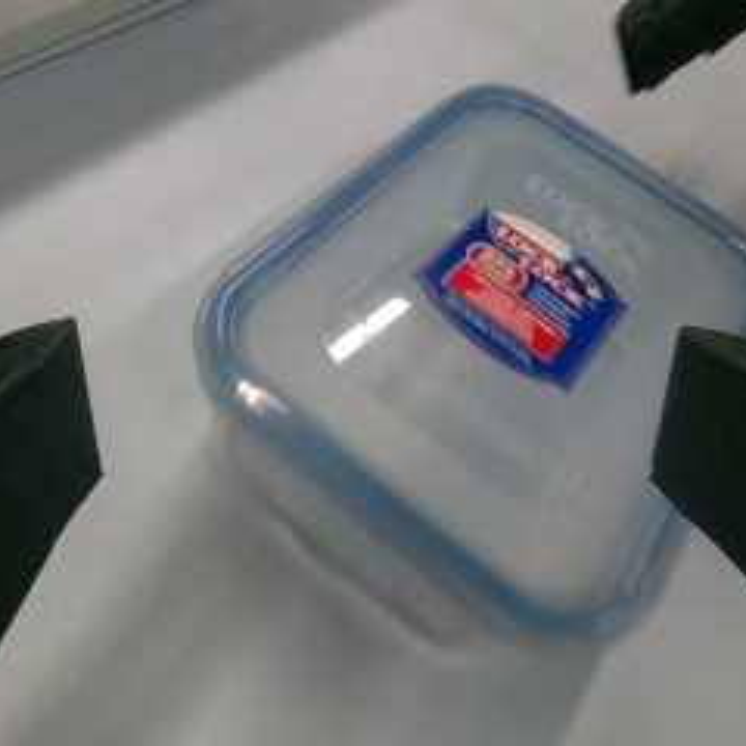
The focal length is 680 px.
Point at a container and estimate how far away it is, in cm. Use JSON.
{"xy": [480, 352], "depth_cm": 12.8}
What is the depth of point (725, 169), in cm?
27.5
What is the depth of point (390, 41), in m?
0.27
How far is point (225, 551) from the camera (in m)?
0.15
